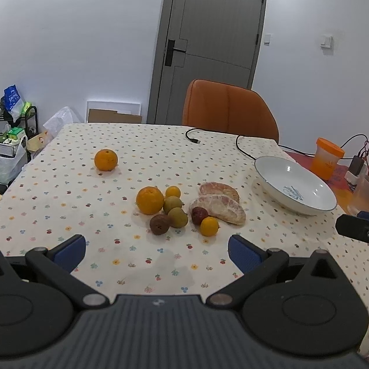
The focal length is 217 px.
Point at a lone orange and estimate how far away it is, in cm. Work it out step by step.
Position in the image: (106, 160)
Edge pixels: (93, 160), (117, 160)
Size in the image = 117 - 93 = 24 px
Real size ≈ 4.3 cm
Distance = focal length × real size / size in the image = 217 × 4.3 / 24 = 38.9 cm
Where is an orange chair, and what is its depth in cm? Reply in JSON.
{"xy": [230, 107], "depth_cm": 80.7}
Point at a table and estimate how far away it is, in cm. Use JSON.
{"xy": [102, 212], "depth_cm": 29.2}
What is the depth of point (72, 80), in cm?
154.2
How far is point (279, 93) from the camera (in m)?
1.32
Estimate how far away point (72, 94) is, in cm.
160.4
